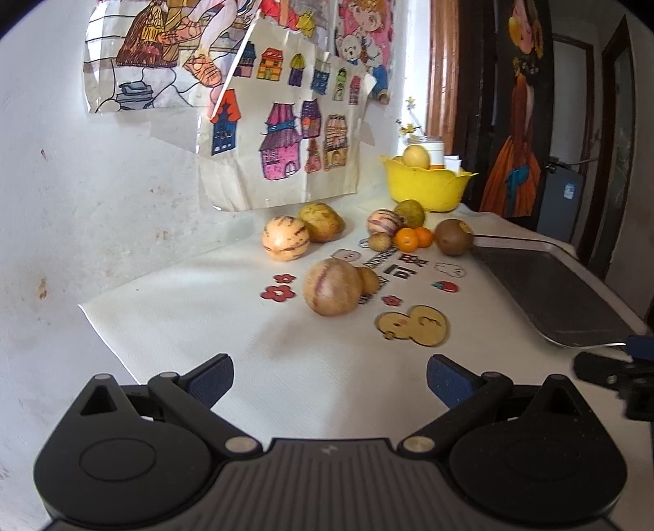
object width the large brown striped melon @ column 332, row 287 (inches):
2.0
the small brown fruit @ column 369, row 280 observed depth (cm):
27.7
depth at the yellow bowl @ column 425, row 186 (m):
0.561
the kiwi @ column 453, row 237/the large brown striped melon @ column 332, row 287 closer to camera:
large brown striped melon
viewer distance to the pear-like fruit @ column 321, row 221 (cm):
37.4
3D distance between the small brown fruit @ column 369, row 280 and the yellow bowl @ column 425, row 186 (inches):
14.8
